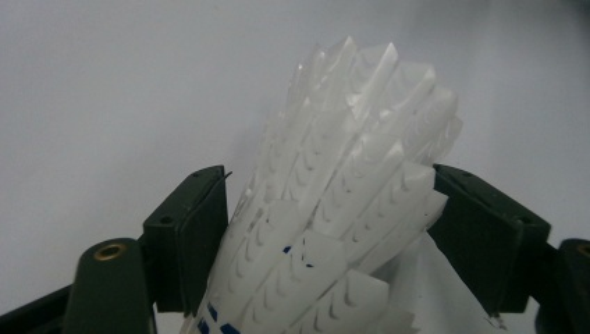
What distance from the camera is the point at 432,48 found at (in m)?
0.181

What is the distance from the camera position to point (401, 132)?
0.256ft

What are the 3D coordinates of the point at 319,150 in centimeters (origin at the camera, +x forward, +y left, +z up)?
(7.2, -0.6, 0.4)

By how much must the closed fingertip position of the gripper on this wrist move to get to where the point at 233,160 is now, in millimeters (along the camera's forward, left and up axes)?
(26, 38, 10)

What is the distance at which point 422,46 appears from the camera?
182mm

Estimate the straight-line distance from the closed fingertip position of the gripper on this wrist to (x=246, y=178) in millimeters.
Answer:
37

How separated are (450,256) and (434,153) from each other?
2.9 centimetres

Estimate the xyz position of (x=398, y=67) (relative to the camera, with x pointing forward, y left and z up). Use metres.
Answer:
(0.083, -0.028, 0.027)

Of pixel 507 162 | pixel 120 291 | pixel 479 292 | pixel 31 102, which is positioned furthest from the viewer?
pixel 31 102

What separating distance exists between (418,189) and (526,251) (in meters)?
0.026

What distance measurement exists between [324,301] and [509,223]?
0.044m

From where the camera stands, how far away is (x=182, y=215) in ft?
0.226

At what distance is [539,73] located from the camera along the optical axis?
0.544 feet

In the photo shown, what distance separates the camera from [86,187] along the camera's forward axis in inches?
5.27

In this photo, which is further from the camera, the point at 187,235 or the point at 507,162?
the point at 507,162

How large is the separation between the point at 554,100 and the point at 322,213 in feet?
0.526

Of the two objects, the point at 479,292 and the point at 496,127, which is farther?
the point at 496,127

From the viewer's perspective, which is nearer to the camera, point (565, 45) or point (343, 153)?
point (343, 153)

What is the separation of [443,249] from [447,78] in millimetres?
115

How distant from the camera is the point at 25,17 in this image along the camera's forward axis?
0.693 ft

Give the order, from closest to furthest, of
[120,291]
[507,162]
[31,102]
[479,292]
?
[120,291] < [479,292] < [507,162] < [31,102]

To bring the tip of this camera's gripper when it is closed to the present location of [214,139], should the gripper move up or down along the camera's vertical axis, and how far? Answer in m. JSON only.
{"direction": "up", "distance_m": 0.021}

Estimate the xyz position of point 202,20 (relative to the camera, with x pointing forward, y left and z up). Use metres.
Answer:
(0.204, 0.063, 0.100)

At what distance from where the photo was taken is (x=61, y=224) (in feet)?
0.408

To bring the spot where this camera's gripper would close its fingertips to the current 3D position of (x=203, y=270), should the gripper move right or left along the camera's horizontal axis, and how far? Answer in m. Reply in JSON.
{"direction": "left", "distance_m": 0.033}

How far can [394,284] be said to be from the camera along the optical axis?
0.355 ft

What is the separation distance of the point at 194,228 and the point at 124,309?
0.025 m
